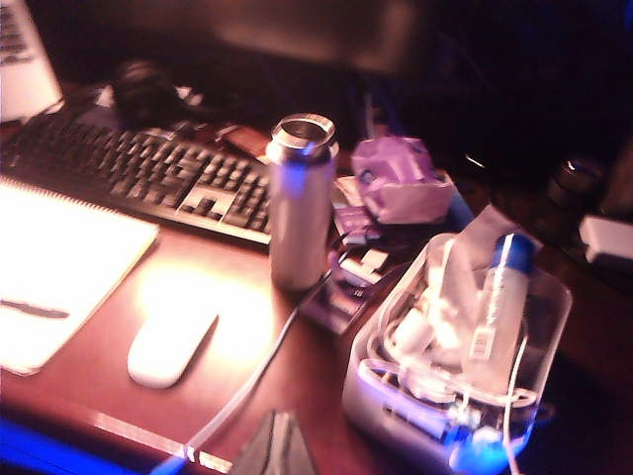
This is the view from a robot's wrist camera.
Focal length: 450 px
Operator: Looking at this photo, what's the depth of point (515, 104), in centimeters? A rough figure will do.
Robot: 92 centimeters
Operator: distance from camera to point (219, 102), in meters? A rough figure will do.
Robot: 0.77 meters
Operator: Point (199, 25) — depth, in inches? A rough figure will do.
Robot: 28 inches
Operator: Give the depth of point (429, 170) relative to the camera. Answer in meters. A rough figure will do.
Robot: 0.62 meters
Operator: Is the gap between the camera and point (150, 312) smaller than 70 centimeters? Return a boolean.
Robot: True
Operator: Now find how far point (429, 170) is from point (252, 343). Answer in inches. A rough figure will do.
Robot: 13 inches
